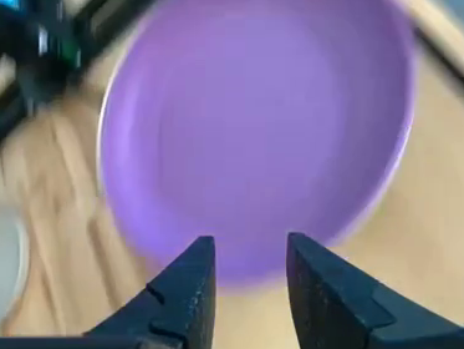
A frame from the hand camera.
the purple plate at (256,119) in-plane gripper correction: Right by 0.6 inches; up by 0.2 inches
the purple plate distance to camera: 9.9 inches
